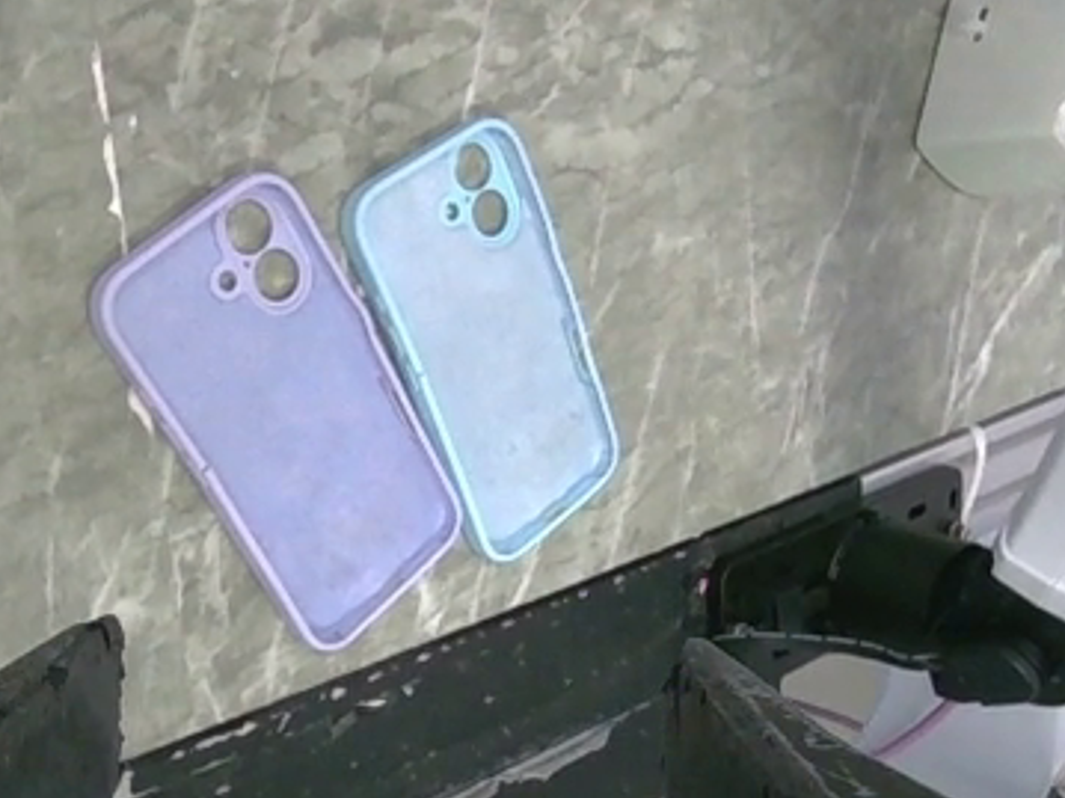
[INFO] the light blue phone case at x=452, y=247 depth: 44.5 centimeters
